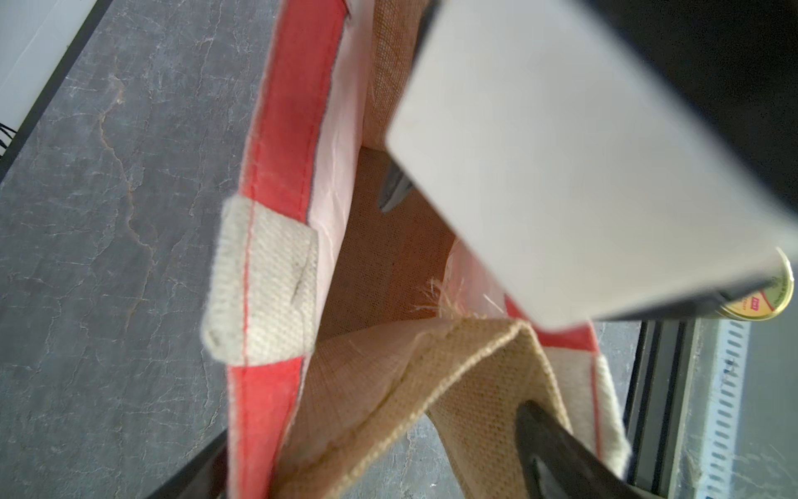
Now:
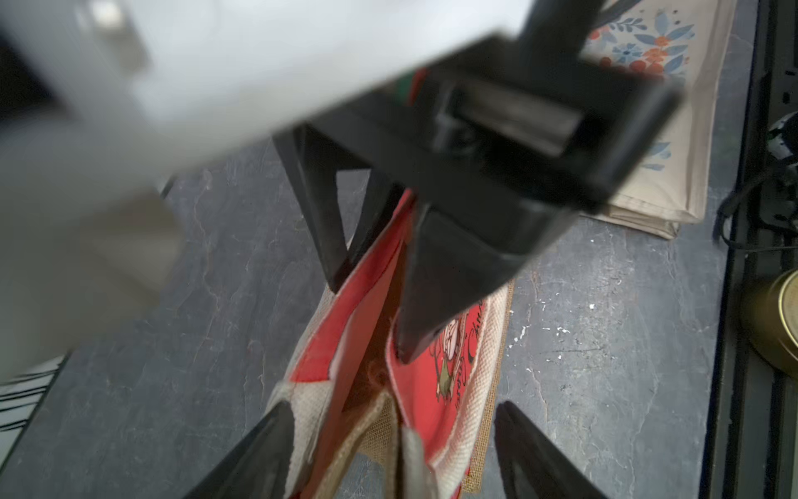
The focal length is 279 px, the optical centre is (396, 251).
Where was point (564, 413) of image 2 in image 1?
hidden
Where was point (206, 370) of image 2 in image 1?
[145, 337]
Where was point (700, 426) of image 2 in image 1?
[631, 355]
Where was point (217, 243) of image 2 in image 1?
[143, 179]
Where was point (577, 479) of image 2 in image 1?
on the gripper
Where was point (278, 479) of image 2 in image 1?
on the gripper
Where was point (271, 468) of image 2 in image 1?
on the gripper
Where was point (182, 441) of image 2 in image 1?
[121, 422]
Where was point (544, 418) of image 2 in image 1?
hidden
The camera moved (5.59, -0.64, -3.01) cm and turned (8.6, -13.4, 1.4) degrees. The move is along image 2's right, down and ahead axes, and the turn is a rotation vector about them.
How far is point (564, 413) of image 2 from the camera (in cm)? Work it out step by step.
In image 1: hidden, so can't triangulate
Estimated depth ≈ 28.1 cm
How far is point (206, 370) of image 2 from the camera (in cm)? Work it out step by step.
In image 1: (145, 337)
Lens distortion: small, but non-square pixels can throw off triangulation
Estimated depth ≈ 34.3 cm
